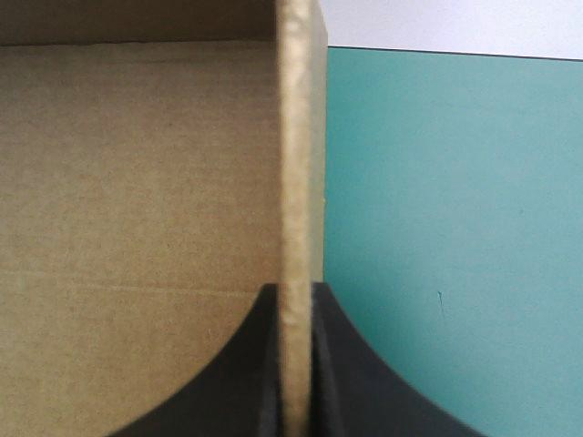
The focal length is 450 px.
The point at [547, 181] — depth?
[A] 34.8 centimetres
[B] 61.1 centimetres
A
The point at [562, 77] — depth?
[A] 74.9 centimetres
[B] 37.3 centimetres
B
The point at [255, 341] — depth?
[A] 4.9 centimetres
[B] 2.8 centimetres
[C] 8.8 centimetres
C
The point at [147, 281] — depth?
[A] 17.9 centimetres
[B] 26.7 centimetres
A
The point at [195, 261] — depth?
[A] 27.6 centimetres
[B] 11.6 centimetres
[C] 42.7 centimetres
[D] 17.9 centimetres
D
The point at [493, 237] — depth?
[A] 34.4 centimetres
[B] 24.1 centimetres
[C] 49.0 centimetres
A
